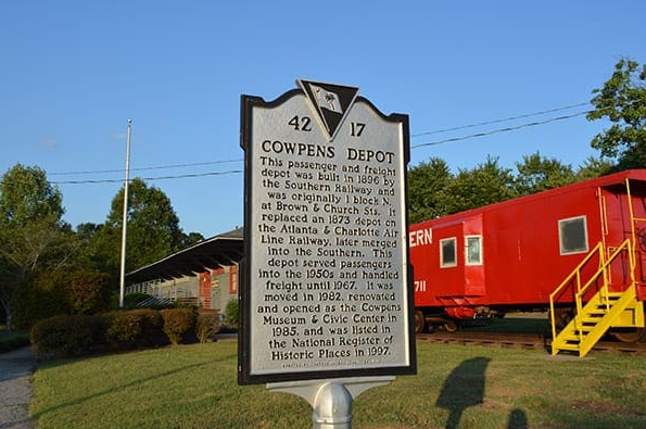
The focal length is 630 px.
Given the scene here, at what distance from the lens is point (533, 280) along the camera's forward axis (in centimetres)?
1549

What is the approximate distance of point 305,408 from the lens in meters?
7.89

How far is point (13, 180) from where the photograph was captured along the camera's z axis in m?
68.3

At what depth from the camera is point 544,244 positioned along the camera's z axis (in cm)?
1507

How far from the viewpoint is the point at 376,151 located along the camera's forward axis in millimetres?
3979

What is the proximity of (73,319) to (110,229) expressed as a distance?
5513 centimetres

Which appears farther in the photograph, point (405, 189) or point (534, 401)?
point (534, 401)

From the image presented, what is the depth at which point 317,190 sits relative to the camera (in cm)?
374

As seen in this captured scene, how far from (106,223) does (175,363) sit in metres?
60.8

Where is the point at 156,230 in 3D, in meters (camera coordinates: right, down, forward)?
(-17.85, 1.75, 67.40)

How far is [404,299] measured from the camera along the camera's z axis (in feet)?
12.7

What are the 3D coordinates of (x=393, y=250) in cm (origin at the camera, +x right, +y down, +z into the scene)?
(44, 22, 390)

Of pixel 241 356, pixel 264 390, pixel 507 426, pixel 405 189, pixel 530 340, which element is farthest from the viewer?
pixel 530 340

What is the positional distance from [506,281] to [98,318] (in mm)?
11199

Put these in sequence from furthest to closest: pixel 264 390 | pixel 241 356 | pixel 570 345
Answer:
pixel 570 345, pixel 264 390, pixel 241 356

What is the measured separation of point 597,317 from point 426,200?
34839 millimetres

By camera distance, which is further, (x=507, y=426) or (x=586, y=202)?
(x=586, y=202)

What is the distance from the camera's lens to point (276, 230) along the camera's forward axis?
141 inches

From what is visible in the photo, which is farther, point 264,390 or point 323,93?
point 264,390

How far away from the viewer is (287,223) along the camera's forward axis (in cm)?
362

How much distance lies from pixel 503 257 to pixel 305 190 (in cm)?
1373

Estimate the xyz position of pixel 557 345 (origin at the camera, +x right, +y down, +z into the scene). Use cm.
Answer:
(479, 268, 1292)

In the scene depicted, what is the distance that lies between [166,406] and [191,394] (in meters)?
0.96
